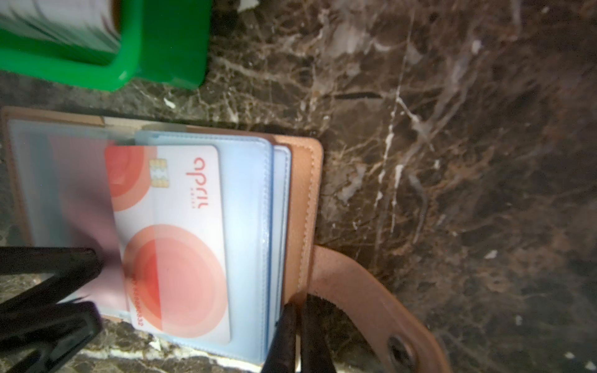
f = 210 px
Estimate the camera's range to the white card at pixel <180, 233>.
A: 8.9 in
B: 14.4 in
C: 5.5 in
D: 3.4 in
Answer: D
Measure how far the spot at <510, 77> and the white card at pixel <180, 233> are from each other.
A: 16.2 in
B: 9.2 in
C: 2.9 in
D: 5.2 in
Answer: D
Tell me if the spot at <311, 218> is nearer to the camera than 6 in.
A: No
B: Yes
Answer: B
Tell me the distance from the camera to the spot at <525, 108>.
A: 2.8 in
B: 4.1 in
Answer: A
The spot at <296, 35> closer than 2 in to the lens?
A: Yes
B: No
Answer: B
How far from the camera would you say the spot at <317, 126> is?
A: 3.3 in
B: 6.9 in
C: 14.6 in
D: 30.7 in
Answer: A
